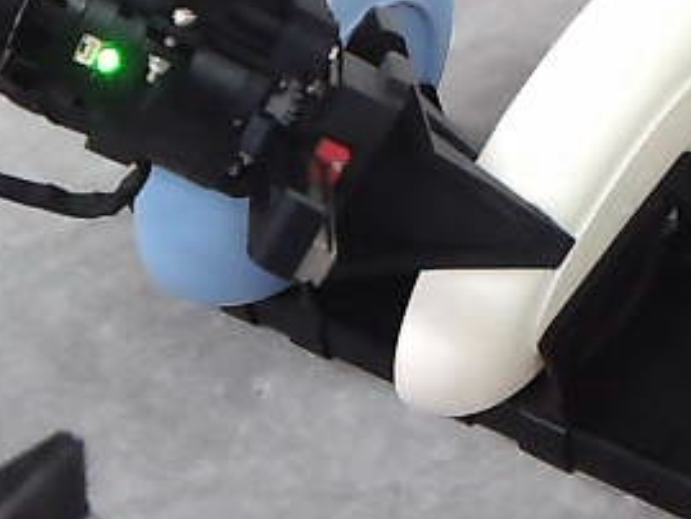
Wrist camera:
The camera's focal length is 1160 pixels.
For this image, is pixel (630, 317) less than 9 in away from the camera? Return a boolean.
False
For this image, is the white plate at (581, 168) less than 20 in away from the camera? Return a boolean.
True
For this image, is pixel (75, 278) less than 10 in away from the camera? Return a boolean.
False
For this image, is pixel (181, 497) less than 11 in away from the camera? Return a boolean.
False
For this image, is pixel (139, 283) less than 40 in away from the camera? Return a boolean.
True
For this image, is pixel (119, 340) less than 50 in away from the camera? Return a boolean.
True
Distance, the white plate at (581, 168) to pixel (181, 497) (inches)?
Roughly 10.3 in.
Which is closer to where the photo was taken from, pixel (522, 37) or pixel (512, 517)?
Pixel (512, 517).
